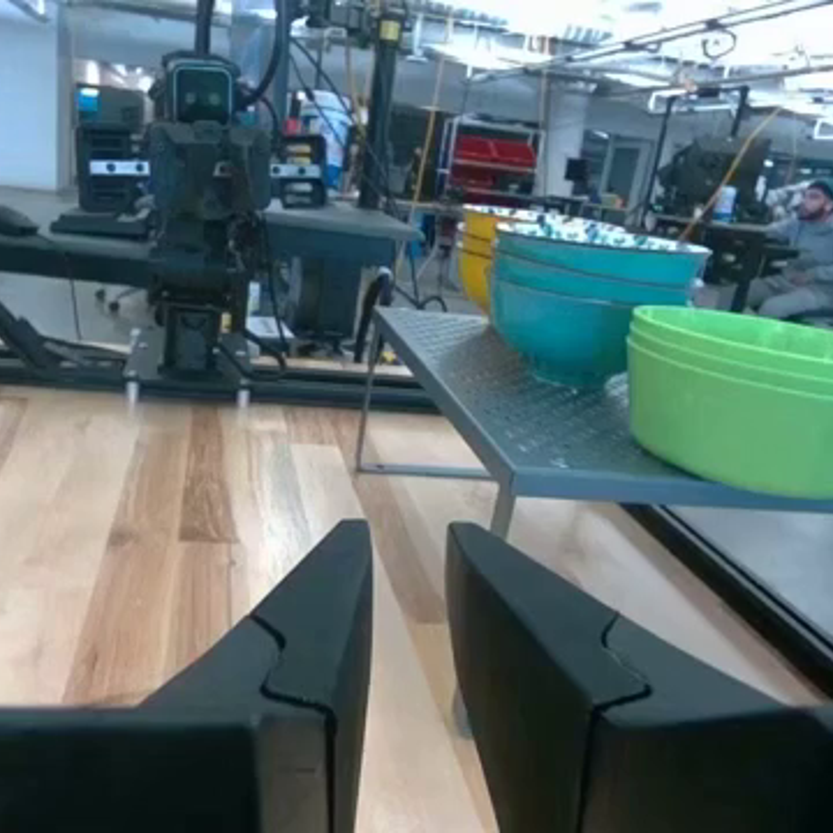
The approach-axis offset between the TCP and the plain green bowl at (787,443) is 7 in.
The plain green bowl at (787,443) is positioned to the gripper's right.
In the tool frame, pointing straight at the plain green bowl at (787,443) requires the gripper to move down.
